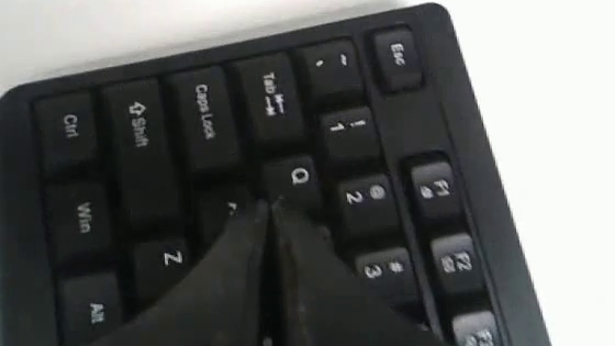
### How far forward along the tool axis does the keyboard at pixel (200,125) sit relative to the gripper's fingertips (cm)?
4.1

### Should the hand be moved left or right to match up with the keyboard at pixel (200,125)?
left

